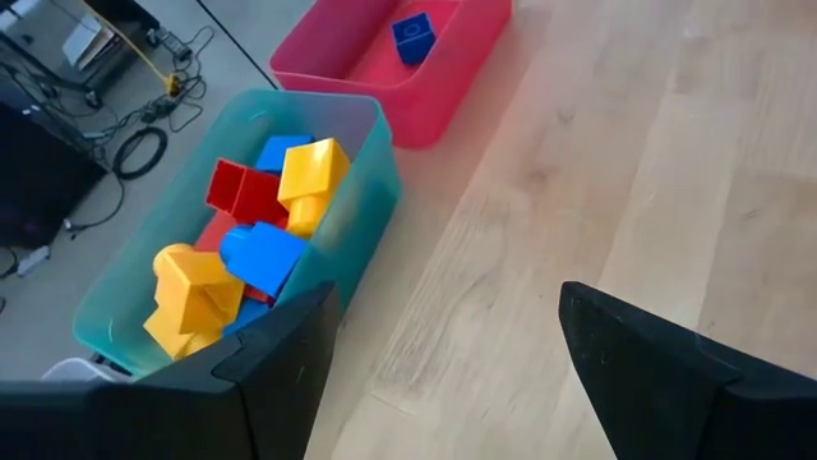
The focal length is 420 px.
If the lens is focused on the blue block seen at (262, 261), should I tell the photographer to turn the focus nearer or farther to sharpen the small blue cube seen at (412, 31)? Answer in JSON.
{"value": "farther"}
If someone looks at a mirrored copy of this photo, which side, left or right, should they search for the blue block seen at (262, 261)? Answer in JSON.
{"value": "right"}
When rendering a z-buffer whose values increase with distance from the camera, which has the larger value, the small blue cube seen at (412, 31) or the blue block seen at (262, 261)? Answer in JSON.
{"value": "the small blue cube"}
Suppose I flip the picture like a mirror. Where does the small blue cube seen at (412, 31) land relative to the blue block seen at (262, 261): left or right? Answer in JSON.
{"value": "left"}
